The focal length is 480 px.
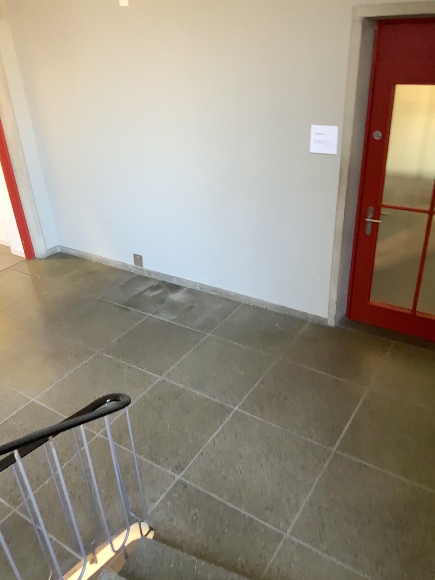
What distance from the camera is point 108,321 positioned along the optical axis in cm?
453

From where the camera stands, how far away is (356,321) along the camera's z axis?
426cm

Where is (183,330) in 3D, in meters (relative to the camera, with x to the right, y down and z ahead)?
(-0.30, 0.42, 4.33)

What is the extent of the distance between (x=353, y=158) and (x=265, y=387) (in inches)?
73.3

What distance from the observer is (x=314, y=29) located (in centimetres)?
334

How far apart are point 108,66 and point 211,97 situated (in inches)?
45.4

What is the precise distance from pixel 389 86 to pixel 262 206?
1.35 m

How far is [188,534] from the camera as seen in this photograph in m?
2.60

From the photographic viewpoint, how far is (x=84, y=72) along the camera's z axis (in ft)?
15.3

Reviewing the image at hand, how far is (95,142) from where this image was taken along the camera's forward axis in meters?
4.97

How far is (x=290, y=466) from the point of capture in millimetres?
2951

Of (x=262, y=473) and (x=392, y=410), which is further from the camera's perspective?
(x=392, y=410)

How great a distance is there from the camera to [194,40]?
3.86 m

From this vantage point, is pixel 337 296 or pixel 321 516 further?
pixel 337 296

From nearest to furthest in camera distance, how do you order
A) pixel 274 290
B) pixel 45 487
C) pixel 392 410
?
pixel 45 487
pixel 392 410
pixel 274 290

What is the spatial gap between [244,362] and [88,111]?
9.80 feet

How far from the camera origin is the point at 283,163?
3.88m

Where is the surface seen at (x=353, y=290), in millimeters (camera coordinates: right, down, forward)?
(1188, 55, 4172)

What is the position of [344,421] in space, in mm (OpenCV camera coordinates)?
(866, 932, 3256)

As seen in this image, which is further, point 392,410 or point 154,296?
point 154,296

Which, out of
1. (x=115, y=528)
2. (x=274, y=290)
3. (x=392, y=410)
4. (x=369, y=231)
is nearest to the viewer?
(x=115, y=528)

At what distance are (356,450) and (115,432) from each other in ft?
5.08

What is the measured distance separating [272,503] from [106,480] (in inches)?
38.4
